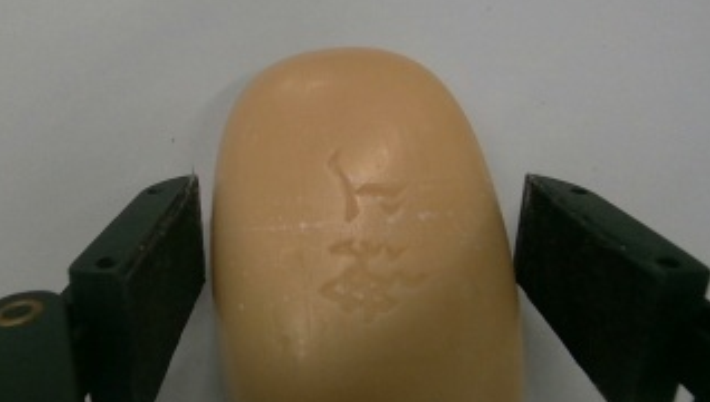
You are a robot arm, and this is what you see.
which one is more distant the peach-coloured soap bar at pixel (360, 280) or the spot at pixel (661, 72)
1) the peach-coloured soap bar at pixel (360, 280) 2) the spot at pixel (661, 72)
2) the spot at pixel (661, 72)
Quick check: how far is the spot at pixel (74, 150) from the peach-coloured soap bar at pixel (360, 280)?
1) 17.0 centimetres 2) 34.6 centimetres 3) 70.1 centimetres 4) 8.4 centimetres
4) 8.4 centimetres
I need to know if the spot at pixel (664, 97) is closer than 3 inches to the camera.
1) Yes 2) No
2) No
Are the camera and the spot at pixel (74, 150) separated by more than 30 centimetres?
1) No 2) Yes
1) No
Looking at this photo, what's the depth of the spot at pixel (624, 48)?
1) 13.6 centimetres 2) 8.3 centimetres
1) 13.6 centimetres
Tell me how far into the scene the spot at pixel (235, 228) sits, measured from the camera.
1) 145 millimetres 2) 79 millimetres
2) 79 millimetres
